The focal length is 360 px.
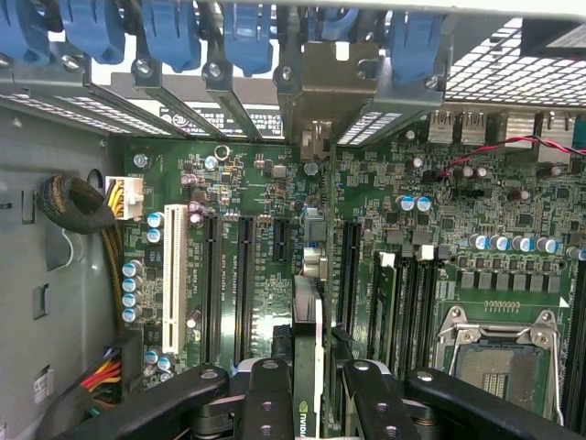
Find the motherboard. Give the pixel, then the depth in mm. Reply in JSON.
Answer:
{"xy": [239, 183], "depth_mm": 212}

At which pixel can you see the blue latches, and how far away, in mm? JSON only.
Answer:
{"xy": [248, 31], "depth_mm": 87}

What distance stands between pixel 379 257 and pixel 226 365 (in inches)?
4.43

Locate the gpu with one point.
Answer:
[309,321]

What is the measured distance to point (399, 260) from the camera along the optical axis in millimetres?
203

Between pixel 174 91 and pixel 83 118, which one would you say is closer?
pixel 174 91

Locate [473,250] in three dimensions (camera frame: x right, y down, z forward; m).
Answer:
(0.108, 0.016, 0.214)

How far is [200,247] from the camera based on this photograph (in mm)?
213

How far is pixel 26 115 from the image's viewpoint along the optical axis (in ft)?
0.47

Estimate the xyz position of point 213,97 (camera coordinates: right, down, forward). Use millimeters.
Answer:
(-24, -39, 112)

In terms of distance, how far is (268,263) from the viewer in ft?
0.71

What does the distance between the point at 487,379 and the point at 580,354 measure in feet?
0.19

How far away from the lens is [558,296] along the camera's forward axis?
0.710ft

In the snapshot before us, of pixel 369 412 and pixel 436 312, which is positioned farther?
pixel 436 312

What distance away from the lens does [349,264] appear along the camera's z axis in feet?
0.70

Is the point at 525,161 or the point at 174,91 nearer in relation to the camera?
the point at 174,91

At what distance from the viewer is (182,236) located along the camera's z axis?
0.676 feet

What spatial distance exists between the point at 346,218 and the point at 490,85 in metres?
0.10

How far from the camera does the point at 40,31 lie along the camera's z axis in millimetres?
94

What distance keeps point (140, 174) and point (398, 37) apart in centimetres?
16.9
